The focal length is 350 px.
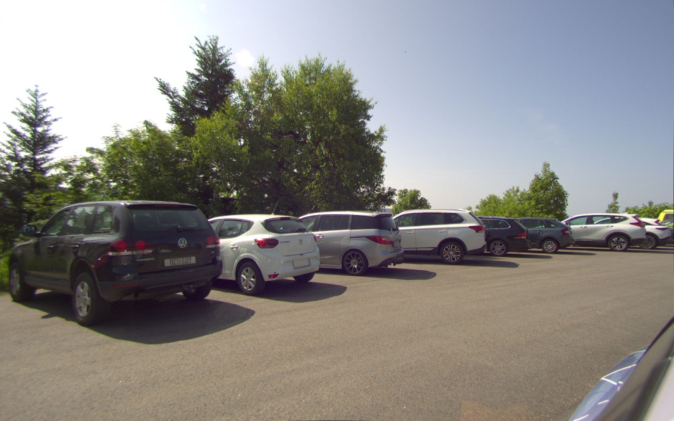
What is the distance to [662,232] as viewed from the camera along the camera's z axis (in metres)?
16.1

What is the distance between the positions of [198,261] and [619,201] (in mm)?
35539

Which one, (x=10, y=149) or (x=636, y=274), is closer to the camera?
(x=636, y=274)

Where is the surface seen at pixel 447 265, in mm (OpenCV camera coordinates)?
(3400, 1660, 10271)

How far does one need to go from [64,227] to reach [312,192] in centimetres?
1040

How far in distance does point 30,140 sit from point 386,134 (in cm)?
1568

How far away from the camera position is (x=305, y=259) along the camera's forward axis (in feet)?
22.9

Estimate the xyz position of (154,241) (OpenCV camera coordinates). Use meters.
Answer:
(-2.47, 0.47, 4.83)

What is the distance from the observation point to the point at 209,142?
12.7m

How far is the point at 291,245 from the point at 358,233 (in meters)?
2.41

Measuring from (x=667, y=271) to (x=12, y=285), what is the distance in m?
15.0

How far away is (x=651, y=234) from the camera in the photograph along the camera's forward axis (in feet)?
53.8

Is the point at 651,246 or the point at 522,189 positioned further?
the point at 522,189

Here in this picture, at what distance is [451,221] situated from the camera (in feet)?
35.3

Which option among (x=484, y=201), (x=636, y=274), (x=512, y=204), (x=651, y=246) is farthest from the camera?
(x=484, y=201)

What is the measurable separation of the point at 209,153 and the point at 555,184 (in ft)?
75.3

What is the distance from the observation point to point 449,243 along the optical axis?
419 inches

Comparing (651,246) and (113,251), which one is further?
(651,246)

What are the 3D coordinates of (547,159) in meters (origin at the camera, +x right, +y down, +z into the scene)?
(14.91, -3.11, 24.15)

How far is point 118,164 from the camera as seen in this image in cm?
1275

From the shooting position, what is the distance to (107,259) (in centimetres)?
458

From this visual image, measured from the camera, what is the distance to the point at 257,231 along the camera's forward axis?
667 centimetres

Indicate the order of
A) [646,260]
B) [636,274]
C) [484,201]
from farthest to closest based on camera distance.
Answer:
1. [484,201]
2. [646,260]
3. [636,274]
